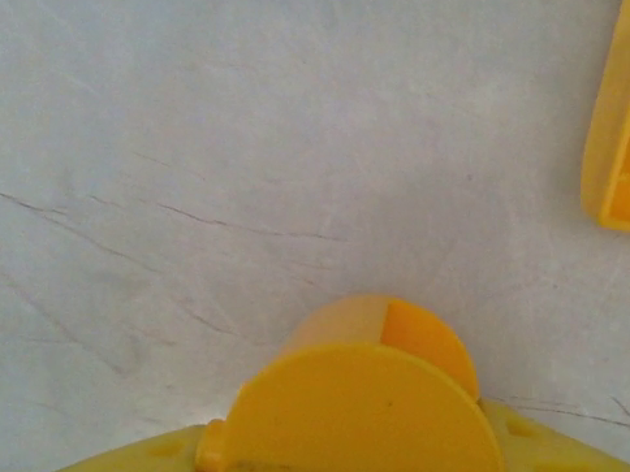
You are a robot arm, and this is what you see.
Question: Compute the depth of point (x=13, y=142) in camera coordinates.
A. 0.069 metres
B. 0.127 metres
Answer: B

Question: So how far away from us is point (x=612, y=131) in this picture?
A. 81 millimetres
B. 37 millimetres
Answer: A

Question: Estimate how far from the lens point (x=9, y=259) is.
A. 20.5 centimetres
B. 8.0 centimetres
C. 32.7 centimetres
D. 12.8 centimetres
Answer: D

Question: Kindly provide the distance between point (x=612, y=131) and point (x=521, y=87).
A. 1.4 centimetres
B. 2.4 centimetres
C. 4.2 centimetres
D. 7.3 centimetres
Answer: B

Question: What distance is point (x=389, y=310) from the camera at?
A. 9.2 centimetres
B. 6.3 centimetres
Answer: A

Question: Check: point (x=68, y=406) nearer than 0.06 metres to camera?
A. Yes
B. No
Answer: B

